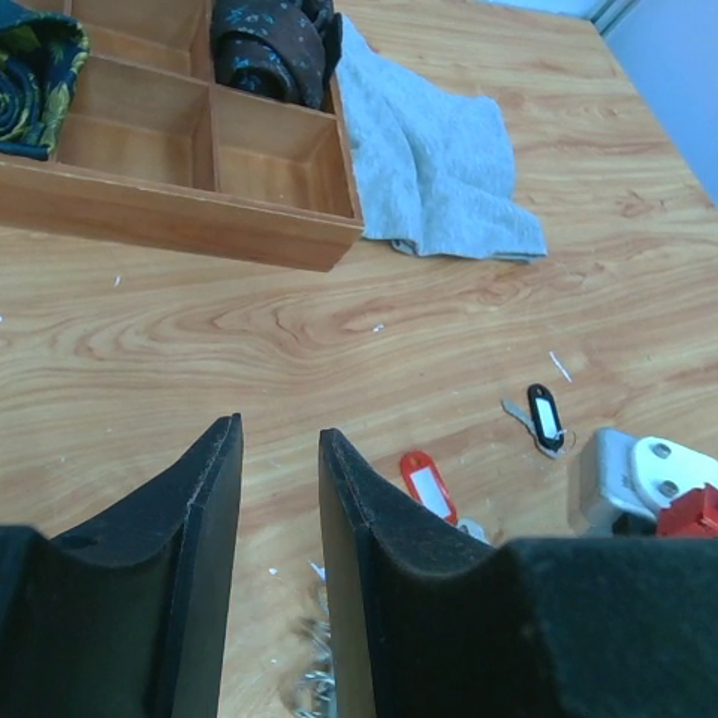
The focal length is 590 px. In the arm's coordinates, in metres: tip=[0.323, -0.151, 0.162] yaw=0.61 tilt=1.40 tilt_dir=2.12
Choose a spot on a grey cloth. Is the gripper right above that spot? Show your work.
Grey cloth: pixel (431, 150)
Where the gripper would land: (163, 551)
Offset right in the picture ≈ 0.153 m
Offset up in the picture ≈ 0.292 m
Picture right, in the arm's axes = (cos(yaw), sin(yaw)) = (cos(0.61), sin(0.61)) = (0.820, 0.573)
Picture up, in the arm's axes = (-sin(yaw), cos(yaw)) = (-0.573, 0.820)
Move = offset right × picture right + offset up × picture up = 0.153 × (0.820, 0.573) + 0.292 × (-0.573, 0.820) = (-0.042, 0.327) m
Target = tip + move = (0.323, -0.151) + (-0.042, 0.327) = (0.281, 0.176) m
Distance to move = √((-0.042)² + 0.327²) = 0.330 m
Lined up (within 0.02 m)? 0.330 ≥ 0.02, so no
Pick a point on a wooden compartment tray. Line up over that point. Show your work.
Wooden compartment tray: pixel (175, 160)
Where the gripper would land: (163, 551)
Offset right in the picture ≈ -0.024 m, after correcting for the viewing angle (in raw pixels, the point is right of the landing spot)
Offset up in the picture ≈ 0.234 m
Picture right, in the arm's axes = (cos(yaw), sin(yaw)) = (cos(0.61), sin(0.61)) = (0.820, 0.573)
Picture up, in the arm's axes = (-sin(yaw), cos(yaw)) = (-0.573, 0.820)
Move = offset right × picture right + offset up × picture up = -0.024 × (0.820, 0.573) + 0.234 × (-0.573, 0.820) = (-0.154, 0.178) m
Target = tip + move = (0.323, -0.151) + (-0.154, 0.178) = (0.169, 0.027) m
Distance to move = √((-0.154)² + 0.178²) = 0.235 m
Lined up before moving (within 0.02 m)? 0.235 ≥ 0.02, so no
